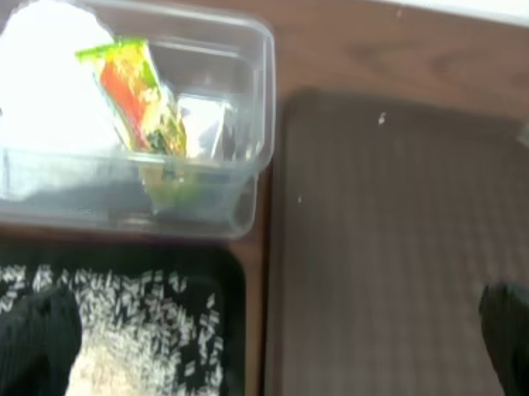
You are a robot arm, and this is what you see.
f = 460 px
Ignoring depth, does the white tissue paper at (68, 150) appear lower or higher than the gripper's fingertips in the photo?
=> Higher
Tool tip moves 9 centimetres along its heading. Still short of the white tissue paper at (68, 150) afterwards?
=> Yes
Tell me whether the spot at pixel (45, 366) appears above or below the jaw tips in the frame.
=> Below
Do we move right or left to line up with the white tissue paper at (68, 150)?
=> Left
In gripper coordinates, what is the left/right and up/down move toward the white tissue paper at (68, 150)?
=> Left 12.1 centimetres; down 4.7 centimetres
